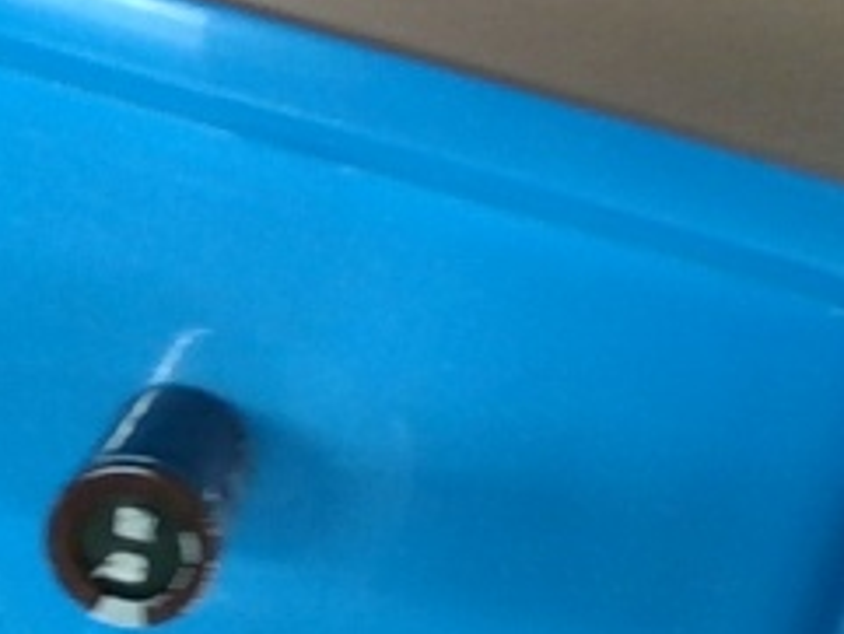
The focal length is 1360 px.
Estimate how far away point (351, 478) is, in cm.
26.7
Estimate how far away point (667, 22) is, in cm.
24.2
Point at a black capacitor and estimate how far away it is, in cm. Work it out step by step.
Pixel: (134, 537)
Edge pixels: (74, 479), (223, 529)
Size in pixels = √((223 - 74)² + (529 - 479)²) = 157 px
Physical size ≈ 2.6 cm
Distance from the camera = focal length × physical size / size in pixels = 1360 × 2.6 / 157 = 22.5 cm
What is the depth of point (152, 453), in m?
0.231
